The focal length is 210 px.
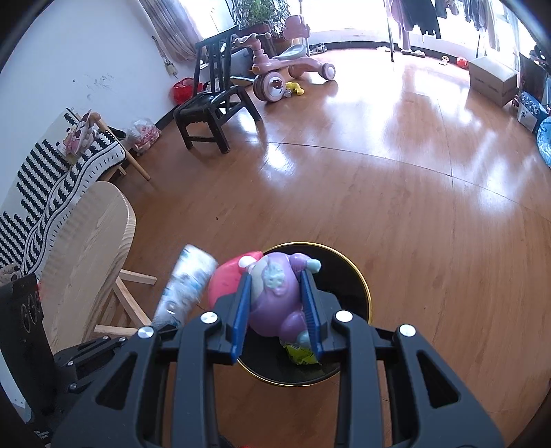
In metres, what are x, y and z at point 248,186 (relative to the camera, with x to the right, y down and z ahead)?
(-0.120, -0.170, 0.894)

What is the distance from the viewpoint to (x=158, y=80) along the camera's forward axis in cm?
157.7

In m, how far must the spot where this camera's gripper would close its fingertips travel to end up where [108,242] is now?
0.288

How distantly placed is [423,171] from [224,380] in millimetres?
1016

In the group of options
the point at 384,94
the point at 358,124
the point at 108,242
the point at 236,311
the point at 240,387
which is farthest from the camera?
the point at 384,94

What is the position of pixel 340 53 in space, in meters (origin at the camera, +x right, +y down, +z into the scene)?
(0.772, -2.073, 1.829)

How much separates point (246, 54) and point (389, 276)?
252.2 centimetres

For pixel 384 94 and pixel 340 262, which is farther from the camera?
pixel 384 94

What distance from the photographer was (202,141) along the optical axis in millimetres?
1163

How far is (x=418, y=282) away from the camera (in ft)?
1.594

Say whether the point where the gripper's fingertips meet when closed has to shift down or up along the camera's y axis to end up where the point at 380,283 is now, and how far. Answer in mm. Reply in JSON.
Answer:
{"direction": "down", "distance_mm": 125}

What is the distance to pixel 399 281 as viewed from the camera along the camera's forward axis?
509 millimetres

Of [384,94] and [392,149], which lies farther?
[384,94]

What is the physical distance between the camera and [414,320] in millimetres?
436

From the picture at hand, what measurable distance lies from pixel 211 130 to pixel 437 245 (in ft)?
3.720

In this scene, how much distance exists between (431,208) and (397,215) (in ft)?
0.469

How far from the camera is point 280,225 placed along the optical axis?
73.4cm

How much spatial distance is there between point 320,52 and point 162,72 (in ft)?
6.291

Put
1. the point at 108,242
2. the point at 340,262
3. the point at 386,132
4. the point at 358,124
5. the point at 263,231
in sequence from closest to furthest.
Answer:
the point at 108,242 → the point at 340,262 → the point at 263,231 → the point at 386,132 → the point at 358,124

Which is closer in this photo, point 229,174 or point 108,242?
point 108,242

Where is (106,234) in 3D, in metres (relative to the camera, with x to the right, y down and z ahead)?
(-0.276, 0.015, 0.264)

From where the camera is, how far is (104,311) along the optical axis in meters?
0.461

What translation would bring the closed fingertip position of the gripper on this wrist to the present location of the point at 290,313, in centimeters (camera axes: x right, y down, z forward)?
(0.7, 1.5, -1.3)

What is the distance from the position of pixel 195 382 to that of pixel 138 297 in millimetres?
952

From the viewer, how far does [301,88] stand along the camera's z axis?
1318mm

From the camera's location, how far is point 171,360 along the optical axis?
0.064 meters

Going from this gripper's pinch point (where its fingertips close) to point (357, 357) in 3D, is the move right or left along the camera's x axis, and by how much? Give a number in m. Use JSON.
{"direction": "right", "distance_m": 0.025}
